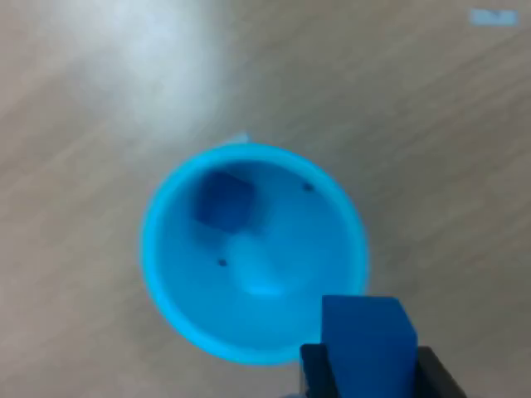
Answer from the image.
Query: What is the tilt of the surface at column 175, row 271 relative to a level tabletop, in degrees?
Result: 86 degrees
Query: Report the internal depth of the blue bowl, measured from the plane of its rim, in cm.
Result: 7.0 centimeters
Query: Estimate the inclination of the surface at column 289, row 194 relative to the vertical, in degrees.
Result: 85 degrees
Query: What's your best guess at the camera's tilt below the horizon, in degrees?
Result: 80 degrees
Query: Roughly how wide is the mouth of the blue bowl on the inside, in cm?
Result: 9.1 centimeters
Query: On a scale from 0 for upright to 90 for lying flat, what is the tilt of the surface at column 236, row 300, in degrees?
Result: 3 degrees
